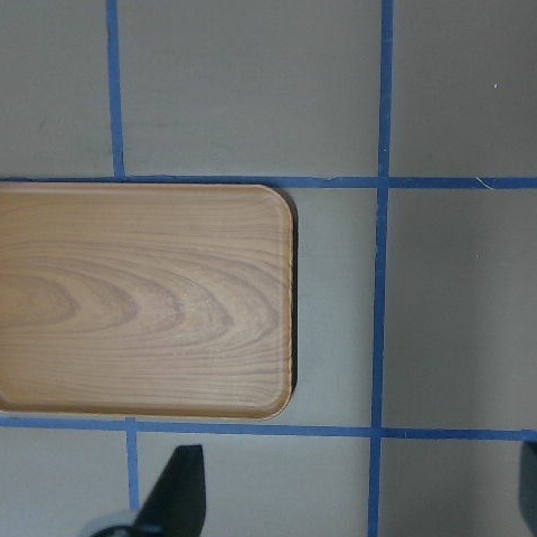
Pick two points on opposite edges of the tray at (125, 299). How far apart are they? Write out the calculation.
True size ≈ 22.3 cm
Opposite edges: (127, 414), (129, 185)
Size in pixels = √((129 - 127)² + (414 - 185)²) = 229 px
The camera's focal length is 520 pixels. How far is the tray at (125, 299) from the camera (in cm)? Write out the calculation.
Depth = focal length · true size / size in pixels = 520 · 22.3 / 229 = 50.6 cm
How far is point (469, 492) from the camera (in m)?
0.51
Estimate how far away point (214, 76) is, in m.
0.46
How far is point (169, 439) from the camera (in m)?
0.51
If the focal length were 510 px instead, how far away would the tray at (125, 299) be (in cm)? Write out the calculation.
Depth = focal length · true size / size in pixels = 510 · 22.3 / 229 = 49.7 cm
